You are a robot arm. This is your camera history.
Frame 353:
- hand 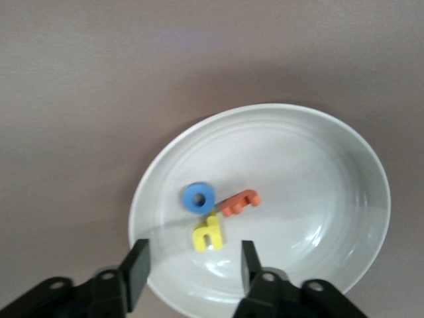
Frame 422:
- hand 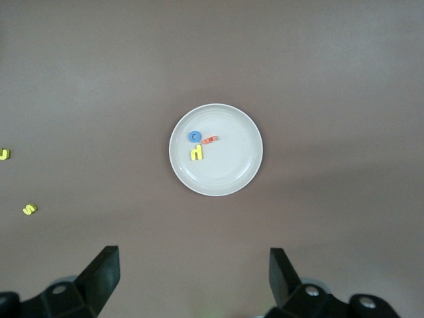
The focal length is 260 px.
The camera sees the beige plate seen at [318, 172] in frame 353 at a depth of 20.1 centimetres.
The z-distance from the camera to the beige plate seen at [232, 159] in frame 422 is 56.5 centimetres.
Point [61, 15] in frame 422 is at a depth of 50.5 centimetres.
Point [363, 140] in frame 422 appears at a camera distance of 56.6 centimetres.
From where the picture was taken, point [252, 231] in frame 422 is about 60.7 centimetres away.
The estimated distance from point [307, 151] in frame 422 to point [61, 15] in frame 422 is 58.0 centimetres.
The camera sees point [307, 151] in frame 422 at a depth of 56.9 centimetres.
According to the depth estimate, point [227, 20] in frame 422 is 51.2 centimetres from the camera.
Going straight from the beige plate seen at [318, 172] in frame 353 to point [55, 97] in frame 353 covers 20.1 centimetres.
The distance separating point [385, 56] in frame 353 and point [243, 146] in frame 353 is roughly 11.9 centimetres.
